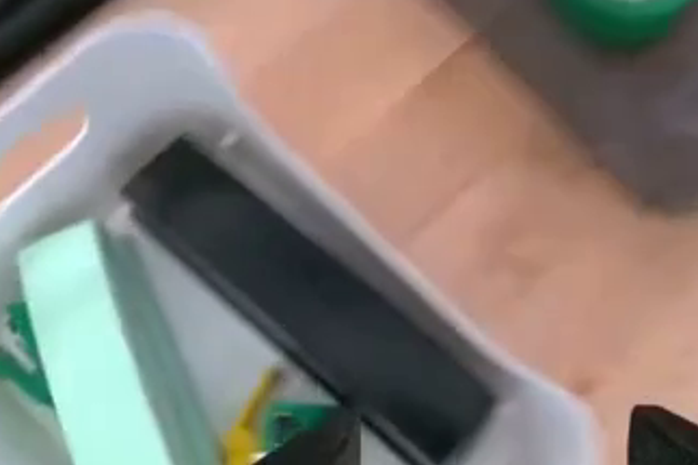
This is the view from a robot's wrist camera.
To get to the black stapler at (x=303, y=299), must the mint-green stapler at (x=109, y=379) move right or left in the picture?
[A] right
[B] left
-> A
Does 5 centimeters of forward motion undershoot the black stapler at (x=303, y=299), in terms of where the gripper's fingertips end up?
[A] No
[B] Yes
-> B
Using the black stapler at (x=303, y=299) as the origin, is the mint-green stapler at (x=109, y=379) up or down along the image's vertical axis?
[A] up
[B] down
-> B
